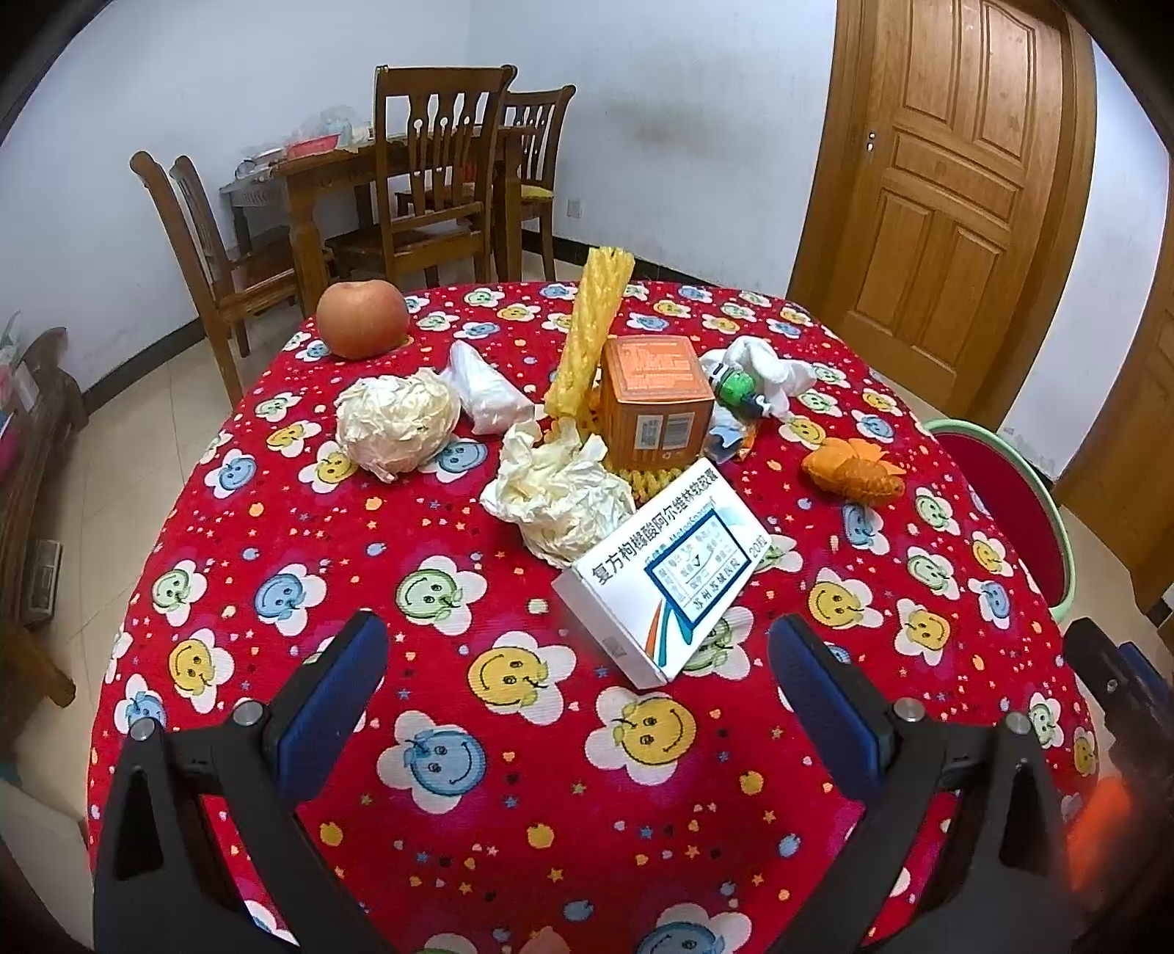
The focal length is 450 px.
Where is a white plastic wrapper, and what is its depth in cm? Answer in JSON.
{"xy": [393, 422], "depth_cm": 19.9}
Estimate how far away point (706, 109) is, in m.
1.246
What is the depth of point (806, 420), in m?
0.284
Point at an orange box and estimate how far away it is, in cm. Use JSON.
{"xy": [654, 392], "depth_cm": 19.0}
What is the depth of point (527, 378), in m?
0.301
